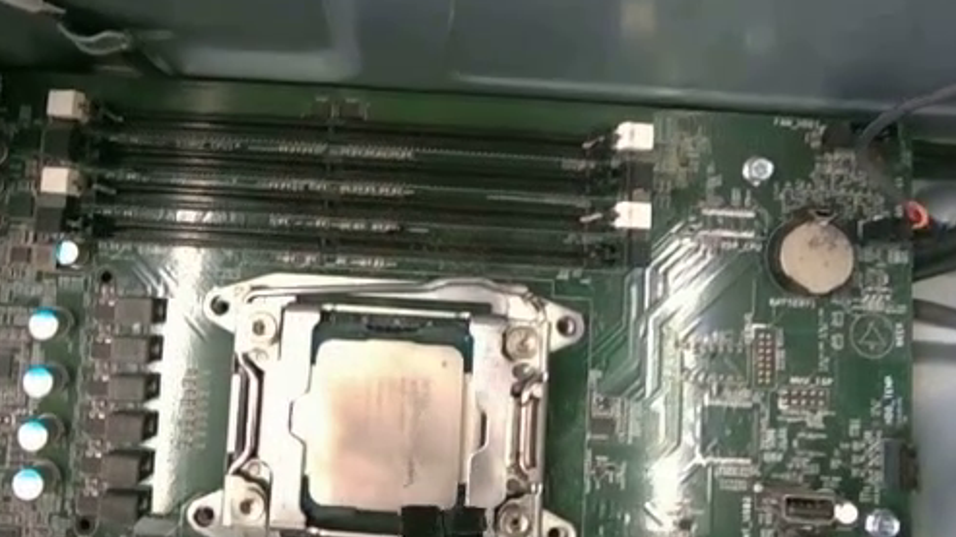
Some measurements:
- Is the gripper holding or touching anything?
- Its black tips are at the lower edge of the processor, but it isn't clear whether they are touching or gripping it.
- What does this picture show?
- It shows a green computer motherboard seen from above, with a processor in a metal socket frame and a row of memory slots above it.
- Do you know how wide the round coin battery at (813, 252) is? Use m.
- Close to 0.023 m.
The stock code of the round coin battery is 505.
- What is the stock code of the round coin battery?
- The stock code of the round coin battery is 505.
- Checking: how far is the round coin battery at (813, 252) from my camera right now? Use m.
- About 0.205 m from the camera.
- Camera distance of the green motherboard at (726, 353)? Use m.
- Roughly 0.209 m.
